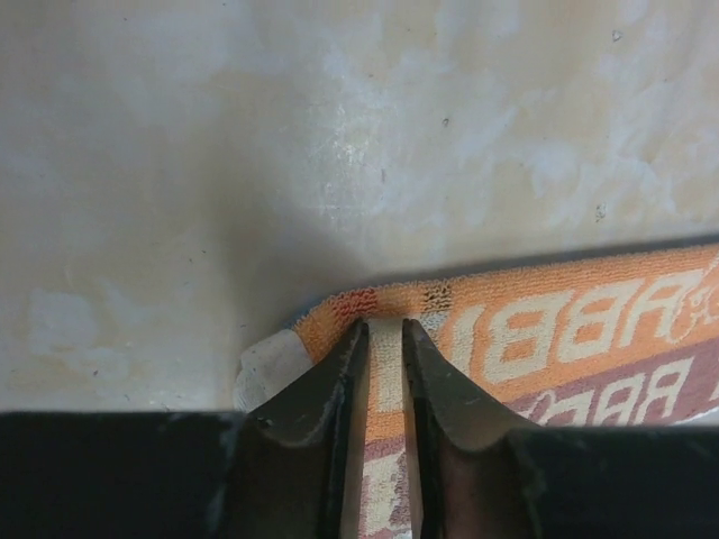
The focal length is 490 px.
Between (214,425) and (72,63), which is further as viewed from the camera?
(72,63)

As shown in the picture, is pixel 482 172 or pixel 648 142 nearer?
pixel 482 172

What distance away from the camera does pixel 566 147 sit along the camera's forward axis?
0.155m

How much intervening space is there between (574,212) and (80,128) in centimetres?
15.1

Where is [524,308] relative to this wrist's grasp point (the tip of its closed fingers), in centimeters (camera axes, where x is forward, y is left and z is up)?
(2.6, -5.3, 0.5)

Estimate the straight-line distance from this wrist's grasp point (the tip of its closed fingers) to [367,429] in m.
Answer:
0.043

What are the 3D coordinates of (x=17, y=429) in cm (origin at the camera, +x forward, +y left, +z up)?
(3.5, 2.4, -1.1)

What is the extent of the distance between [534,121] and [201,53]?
0.316 feet

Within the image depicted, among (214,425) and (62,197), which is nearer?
(214,425)

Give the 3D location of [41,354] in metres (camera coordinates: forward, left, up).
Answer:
(0.118, 0.075, -0.020)

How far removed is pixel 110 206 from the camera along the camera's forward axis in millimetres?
109

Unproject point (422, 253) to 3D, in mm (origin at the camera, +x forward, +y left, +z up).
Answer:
(150, -20, 5)

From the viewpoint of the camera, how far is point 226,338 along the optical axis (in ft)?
0.446

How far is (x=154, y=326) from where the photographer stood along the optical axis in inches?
4.96

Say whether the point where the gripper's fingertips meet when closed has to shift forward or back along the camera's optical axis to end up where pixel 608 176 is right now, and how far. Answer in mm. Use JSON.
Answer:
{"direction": "forward", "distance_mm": 20}

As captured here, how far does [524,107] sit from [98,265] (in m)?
0.122

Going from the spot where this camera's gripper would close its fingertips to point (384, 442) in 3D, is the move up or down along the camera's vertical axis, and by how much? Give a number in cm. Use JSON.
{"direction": "down", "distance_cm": 4.4}

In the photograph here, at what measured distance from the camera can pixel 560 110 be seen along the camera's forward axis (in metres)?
0.148

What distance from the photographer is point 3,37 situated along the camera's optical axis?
9.0cm

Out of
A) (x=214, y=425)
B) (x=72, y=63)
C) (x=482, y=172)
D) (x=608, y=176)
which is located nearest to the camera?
(x=214, y=425)

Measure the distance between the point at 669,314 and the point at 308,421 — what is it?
20.8 centimetres

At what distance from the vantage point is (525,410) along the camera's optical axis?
0.202 m

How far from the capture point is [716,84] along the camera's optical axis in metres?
0.171

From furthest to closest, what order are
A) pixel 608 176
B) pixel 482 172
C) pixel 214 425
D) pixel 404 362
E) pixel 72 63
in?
pixel 608 176 → pixel 482 172 → pixel 404 362 → pixel 72 63 → pixel 214 425

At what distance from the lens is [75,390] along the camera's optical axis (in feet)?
0.410

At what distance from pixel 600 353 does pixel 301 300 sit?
0.469 feet
